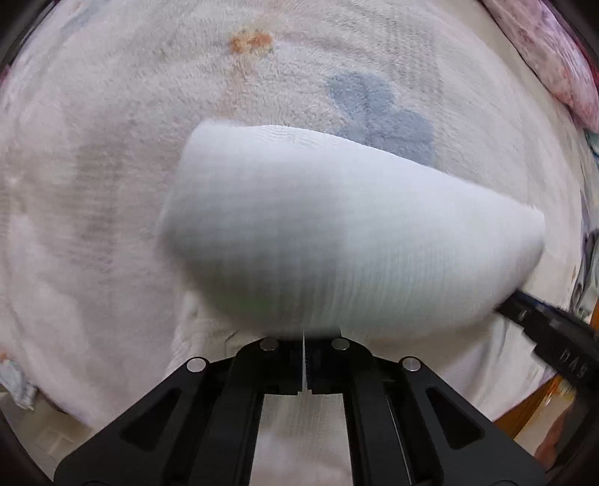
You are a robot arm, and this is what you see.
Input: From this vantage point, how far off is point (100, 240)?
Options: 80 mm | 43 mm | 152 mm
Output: 152 mm
